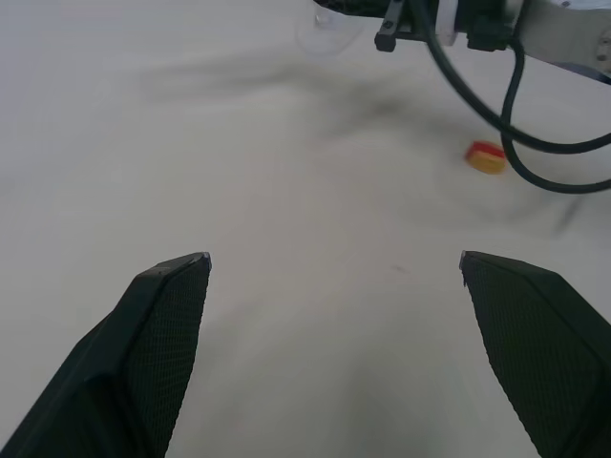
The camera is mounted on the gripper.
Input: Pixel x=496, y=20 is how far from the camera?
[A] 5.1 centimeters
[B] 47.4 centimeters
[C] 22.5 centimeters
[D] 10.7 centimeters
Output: C
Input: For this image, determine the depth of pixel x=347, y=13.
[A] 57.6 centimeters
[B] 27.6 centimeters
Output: B
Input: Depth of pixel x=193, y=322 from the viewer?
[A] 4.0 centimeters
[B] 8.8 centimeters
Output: B
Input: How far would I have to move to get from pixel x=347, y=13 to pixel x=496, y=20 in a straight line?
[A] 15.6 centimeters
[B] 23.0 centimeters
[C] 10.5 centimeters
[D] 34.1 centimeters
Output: C
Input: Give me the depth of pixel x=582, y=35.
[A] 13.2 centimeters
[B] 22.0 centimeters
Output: B
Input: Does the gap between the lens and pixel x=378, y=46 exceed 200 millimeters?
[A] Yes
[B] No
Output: A
